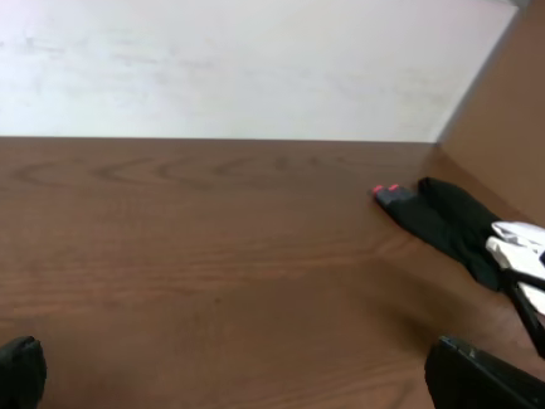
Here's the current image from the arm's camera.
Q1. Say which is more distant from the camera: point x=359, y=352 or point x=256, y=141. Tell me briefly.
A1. Point x=256, y=141 is further away.

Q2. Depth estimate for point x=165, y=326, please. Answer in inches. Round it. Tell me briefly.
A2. The camera is 17 inches from point x=165, y=326.

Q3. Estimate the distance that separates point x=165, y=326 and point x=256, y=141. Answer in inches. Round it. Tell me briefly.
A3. Approximately 19 inches.

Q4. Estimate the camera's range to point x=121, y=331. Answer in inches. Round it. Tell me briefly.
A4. Point x=121, y=331 sits about 16 inches away.

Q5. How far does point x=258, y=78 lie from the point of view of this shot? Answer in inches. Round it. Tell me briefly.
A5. Approximately 30 inches.

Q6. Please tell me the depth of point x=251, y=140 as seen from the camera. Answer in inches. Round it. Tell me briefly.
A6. Somewhere near 33 inches.

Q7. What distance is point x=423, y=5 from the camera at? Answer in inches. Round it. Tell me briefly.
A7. Approximately 33 inches.

